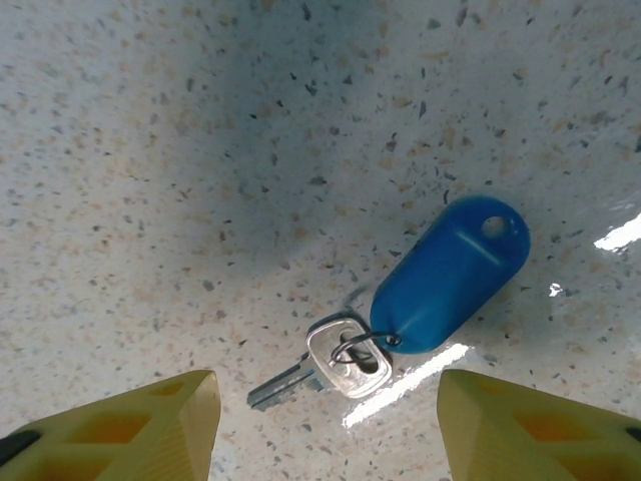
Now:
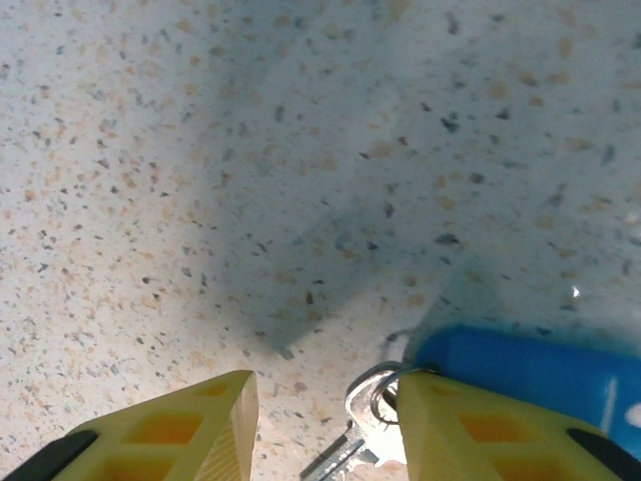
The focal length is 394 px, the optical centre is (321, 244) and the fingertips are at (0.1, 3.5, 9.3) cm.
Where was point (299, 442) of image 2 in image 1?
[223, 364]
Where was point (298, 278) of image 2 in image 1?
[212, 218]
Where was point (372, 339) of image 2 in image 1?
[271, 268]
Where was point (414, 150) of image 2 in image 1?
[288, 111]
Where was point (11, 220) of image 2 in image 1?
out of view
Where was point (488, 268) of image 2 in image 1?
[350, 202]
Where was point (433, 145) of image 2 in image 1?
[301, 106]
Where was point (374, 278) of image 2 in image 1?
[268, 215]
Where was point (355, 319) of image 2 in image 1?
[257, 252]
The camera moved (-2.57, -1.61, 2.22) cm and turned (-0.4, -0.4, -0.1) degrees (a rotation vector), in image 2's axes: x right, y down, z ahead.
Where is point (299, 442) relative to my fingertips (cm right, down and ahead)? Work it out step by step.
Same point in image 1: (223, 364)
Lens distortion: small
With the camera's turn undone = (223, 364) rotated by (0.4, 0.4, 0.1) degrees = (226, 361)
Parallax in y = 361 - 442 = -81 px
Pixels from centre = 361 - 244 = 117 px
Depth = (focal length * move down - pixels from centre * move ahead) / parallax = (394 * (-1.61) - 117 * 2.22) / (-81) = (-634.34 - 259.74) / (-81) = -894.08 / (-81) = 11.0 cm
Right of the camera = (x - centre x) * depth / focal length = (299 - 321) * 11.0 / 394 = -0.6 cm
Down from the camera = (y - centre y) * depth / focal length = (442 - 244) * 11.0 / 394 = 5.5 cm
From the fingertips = (right, down, depth) - fingertips = (-0.6, 5.5, 11.0) - (0.1, 3.5, 9.3) = (-0.7, 2.0, 1.7) cm
Between the fingers? no
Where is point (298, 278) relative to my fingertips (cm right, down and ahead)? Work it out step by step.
Same point in image 1: (212, 218)
Lens distortion: small
With the camera's turn undone = (212, 218) rotated by (0.4, 0.4, 0.1) degrees = (215, 215)
Parallax in x = 215 - 298 = -83 px
Pixels from centre = 215 - 321 = -106 px
Depth = (focal length * move right - pixels from centre * move ahead) / parallax = (394 * (-2.57) - (-106) * 2.22) / (-83) = (-1012.58 - (-235.32)) / (-83) = -777.26 / (-83) = 9.4 cm
Right of the camera = (x - centre x) * depth / focal length = (298 - 321) * 9.4 / 394 = -0.5 cm
Down from the camera = (y - centre y) * depth / focal length = (278 - 244) * 9.4 / 394 = 0.8 cm
From the fingertips = (right, down, depth) - fingertips = (-0.5, 0.8, 9.4) - (0.1, 3.5, 9.3) = (-0.6, -2.7, 0.1) cm
Between the fingers? no
